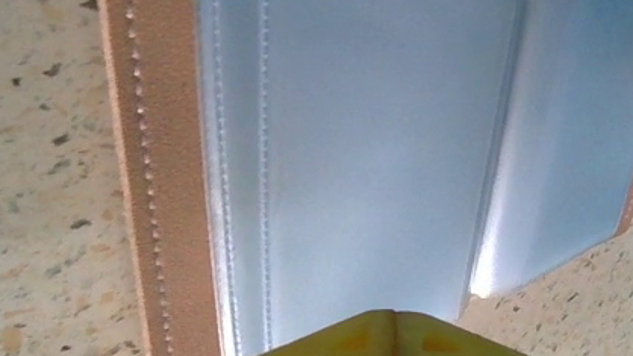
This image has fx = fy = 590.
**Question:** Depth estimate for the holder at pixel (386, 126), please.
**Answer:** 11.3 cm

**Question:** Based on the wrist camera, what up or down move of the end effector aligns it with the holder at pixel (386, 126)?
**Answer:** 2.1 cm up

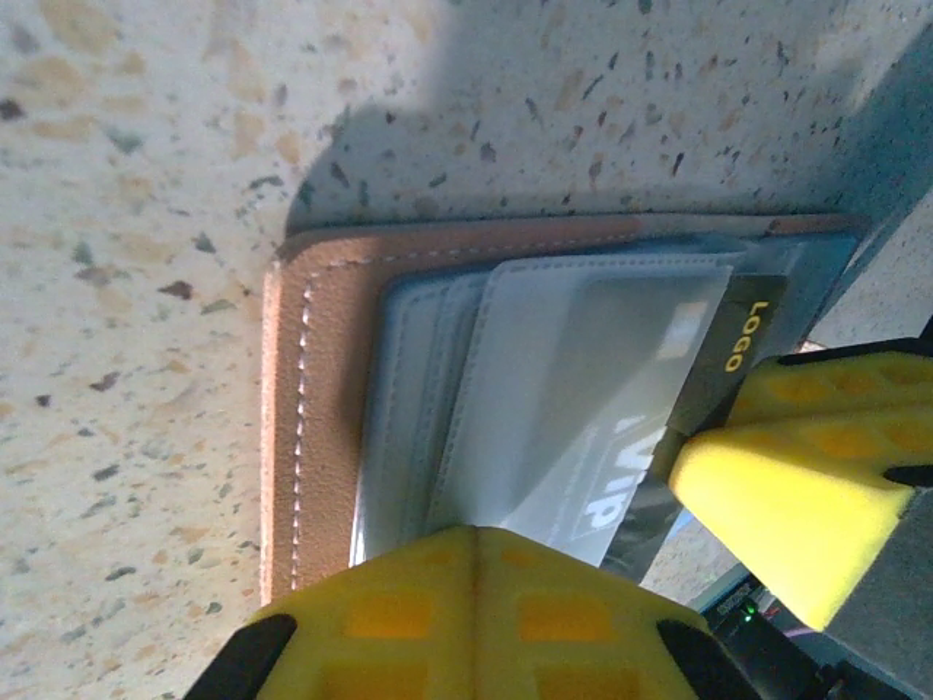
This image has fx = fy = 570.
**Question:** Depth estimate for the pocket at pixel (736, 343), please.
**Answer:** 11.3 cm

**Question:** Based on the wrist camera, what up or down move of the end effector aligns it with the pocket at pixel (736, 343)?
**Answer:** 2.3 cm up

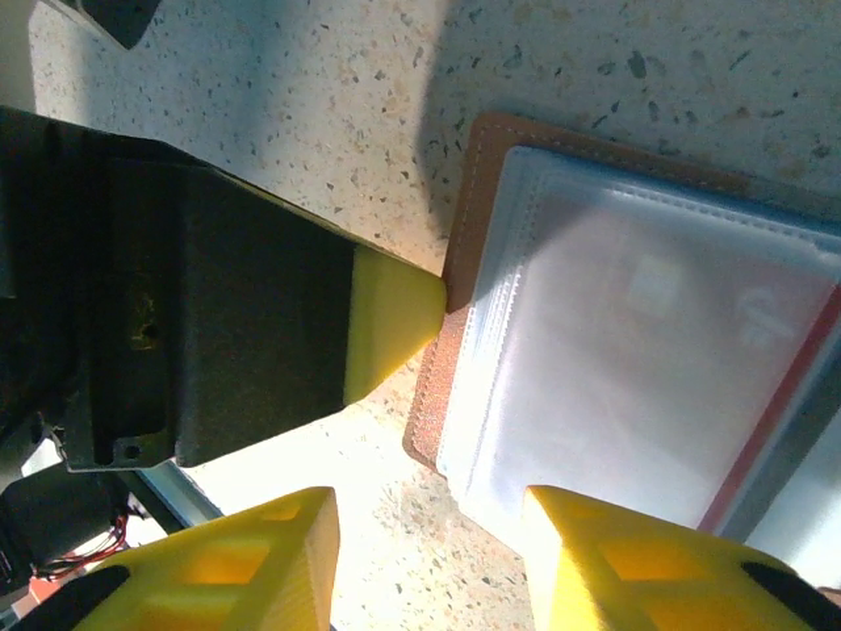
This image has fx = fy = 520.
**Question:** Depth estimate for the card holder at pixel (463, 250), please.
**Answer:** 13.3 cm

**Question:** Based on the wrist camera, what up or down move of the end effector aligns it with the card holder at pixel (463, 250)?
**Answer:** 3.0 cm up

